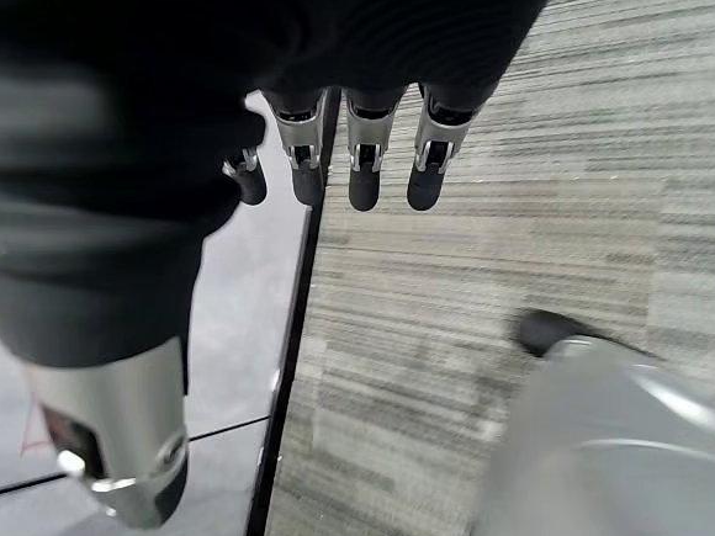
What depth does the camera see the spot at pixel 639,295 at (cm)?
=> Roughly 55 centimeters
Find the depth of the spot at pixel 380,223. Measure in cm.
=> Roughly 75 centimeters
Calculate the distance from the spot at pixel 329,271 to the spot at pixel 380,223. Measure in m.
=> Roughly 0.14 meters
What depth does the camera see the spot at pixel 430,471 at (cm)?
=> Roughly 62 centimeters
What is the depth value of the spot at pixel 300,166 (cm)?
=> Roughly 17 centimeters
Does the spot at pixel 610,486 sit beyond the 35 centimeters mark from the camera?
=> Nope
